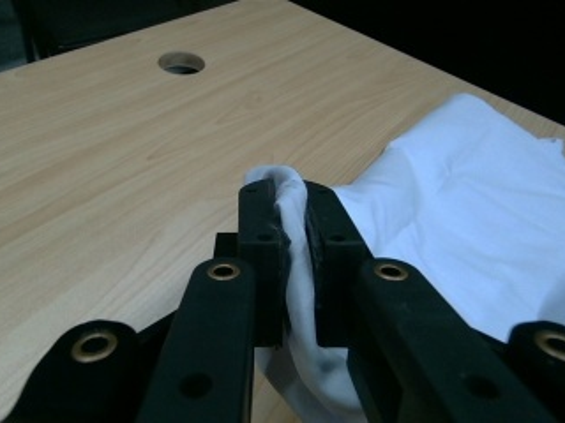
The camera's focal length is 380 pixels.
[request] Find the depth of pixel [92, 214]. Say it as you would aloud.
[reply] Twenty-five centimetres
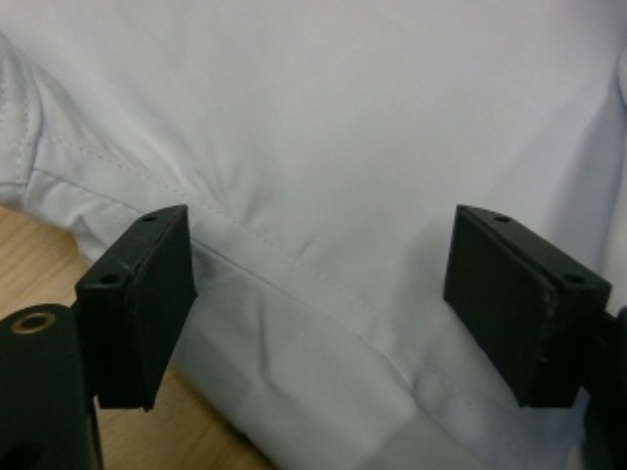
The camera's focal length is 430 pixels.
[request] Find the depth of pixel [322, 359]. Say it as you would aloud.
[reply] Nine centimetres
